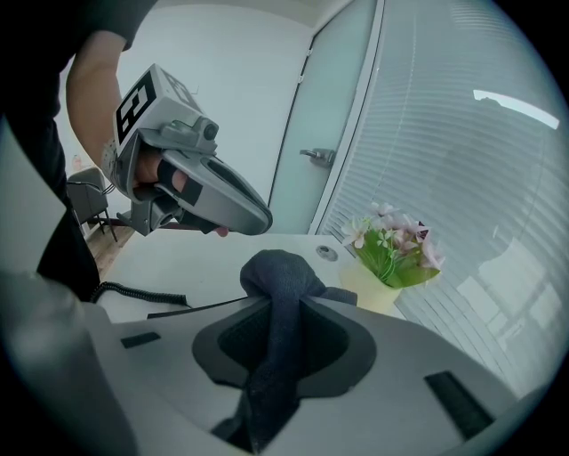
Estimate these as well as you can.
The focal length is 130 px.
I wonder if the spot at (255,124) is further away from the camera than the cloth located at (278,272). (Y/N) Y
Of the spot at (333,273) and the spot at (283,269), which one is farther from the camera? The spot at (333,273) is the farther one.
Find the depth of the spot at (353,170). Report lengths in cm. Estimated at 44 cm.
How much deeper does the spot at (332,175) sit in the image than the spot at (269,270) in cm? 40 cm, approximately.
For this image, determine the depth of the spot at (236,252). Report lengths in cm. It's 29 cm away.
